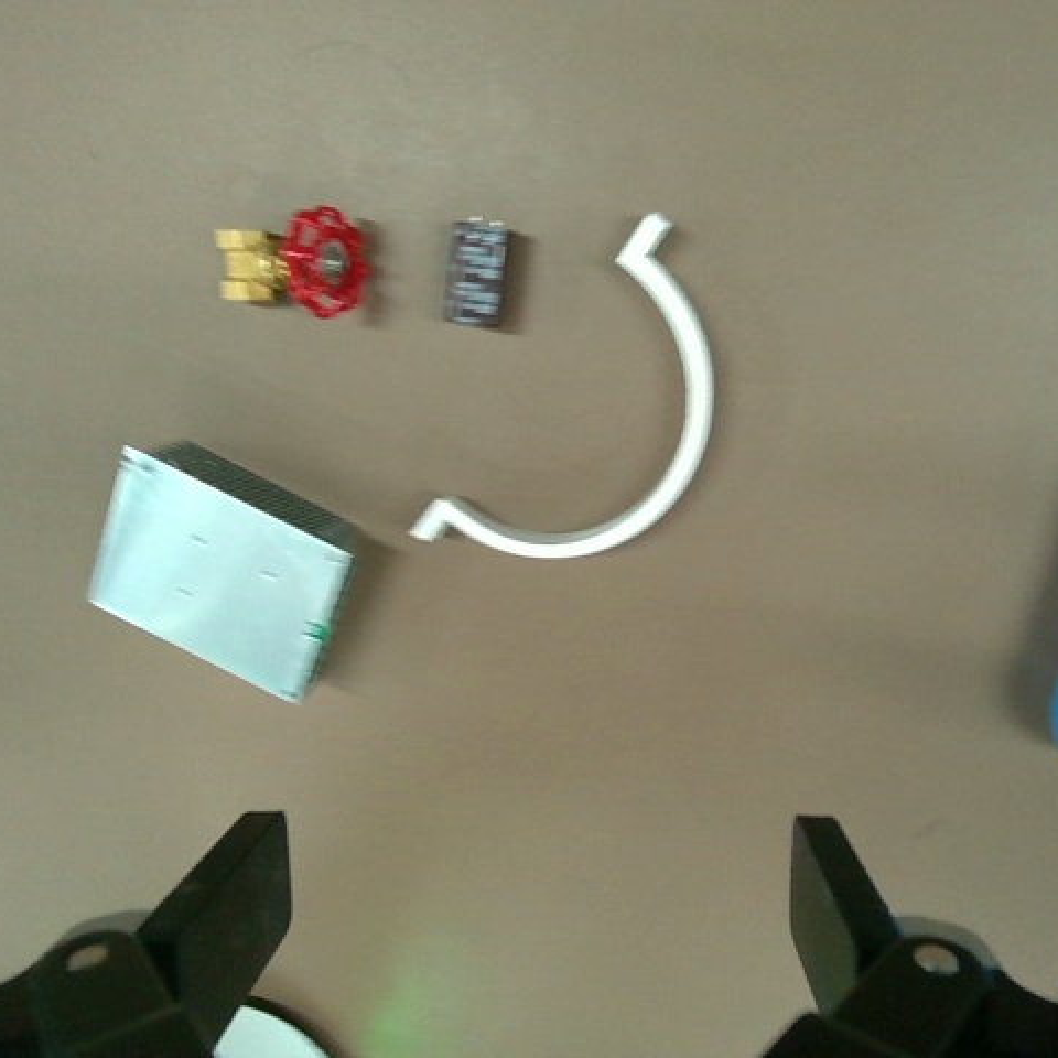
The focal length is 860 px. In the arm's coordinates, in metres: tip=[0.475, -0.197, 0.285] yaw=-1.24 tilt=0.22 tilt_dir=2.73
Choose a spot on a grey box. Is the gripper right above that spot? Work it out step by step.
Grey box: pixel (223, 569)
Where the gripper would land: (656, 518)
Error right in the picture ≈ -0.226 m
Error up in the picture ≈ -0.022 m
Picture right, in the arm's axes = (cos(yaw), sin(yaw)) = (cos(-1.24), sin(-1.24)) = (0.325, -0.946)
Picture up, in the arm's axes = (-sin(yaw), cos(yaw)) = (0.946, 0.325)
Move = error right · picture right + error up · picture up = -0.226 · (0.325, -0.946) + (-0.022) · (0.946, 0.325) = (-0.094, 0.207) m
Goal = tip + move = (0.475, -0.197) + (-0.094, 0.207) = (0.381, 0.010) m
Length of the move = √((-0.094)² + 0.207²) = 0.227 m
Lined up (within 0.02 m)? 0.227 ≥ 0.02, so no
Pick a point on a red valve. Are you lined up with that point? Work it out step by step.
Red valve: pixel (318, 263)
Where the gripper would land: (656, 518)
Error right in the picture ≈ -0.153 m
Error up in the picture ≈ 0.130 m
Picture right, in the arm's axes = (cos(yaw), sin(yaw)) = (cos(-1.24), sin(-1.24)) = (0.325, -0.946)
Picture up, in the arm's axes = (-sin(yaw), cos(yaw)) = (0.946, 0.325)
Move = error right · picture right + error up · picture up = -0.153 · (0.325, -0.946) + 0.130 · (0.946, 0.325) = (0.073, 0.187) m
Goal = tip + move = (0.475, -0.197) + (0.073, 0.187) = (0.548, -0.010) m
Length of the move = √(0.073² + 0.187²) = 0.201 m
Lined up (within 0.02 m)? 0.201 ≥ 0.02, so no
